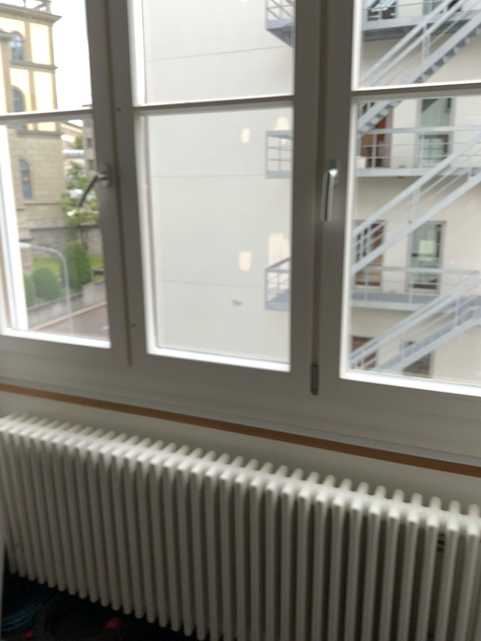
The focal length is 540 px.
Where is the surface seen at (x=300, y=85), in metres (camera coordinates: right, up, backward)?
(0.15, 0.56, -1.32)

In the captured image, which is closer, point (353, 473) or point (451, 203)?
point (353, 473)

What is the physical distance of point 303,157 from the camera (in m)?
1.37

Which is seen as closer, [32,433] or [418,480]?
[418,480]

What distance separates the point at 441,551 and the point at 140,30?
5.26 feet

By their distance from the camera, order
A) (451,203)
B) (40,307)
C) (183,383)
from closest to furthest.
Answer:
(183,383) < (40,307) < (451,203)

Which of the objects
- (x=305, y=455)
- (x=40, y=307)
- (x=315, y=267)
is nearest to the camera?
(x=315, y=267)

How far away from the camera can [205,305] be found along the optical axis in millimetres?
3703

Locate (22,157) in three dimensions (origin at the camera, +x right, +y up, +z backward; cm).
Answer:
(-84, 60, -209)

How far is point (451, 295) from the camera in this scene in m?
3.03

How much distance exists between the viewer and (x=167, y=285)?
3.67m

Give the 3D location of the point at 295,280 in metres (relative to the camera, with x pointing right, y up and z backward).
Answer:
(0.16, 0.09, -1.51)

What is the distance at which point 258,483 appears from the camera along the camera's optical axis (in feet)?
4.91

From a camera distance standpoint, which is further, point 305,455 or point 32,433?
point 32,433

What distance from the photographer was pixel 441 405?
140 cm

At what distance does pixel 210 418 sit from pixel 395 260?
11.8ft

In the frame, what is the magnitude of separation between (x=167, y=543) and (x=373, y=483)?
675 mm

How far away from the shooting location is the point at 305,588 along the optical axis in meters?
1.51

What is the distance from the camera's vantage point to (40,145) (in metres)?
2.19

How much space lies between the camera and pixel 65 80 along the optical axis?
2.29 meters

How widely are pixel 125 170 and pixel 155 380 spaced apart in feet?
2.19

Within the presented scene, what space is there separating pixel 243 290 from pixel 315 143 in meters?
2.33

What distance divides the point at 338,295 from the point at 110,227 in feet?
2.40
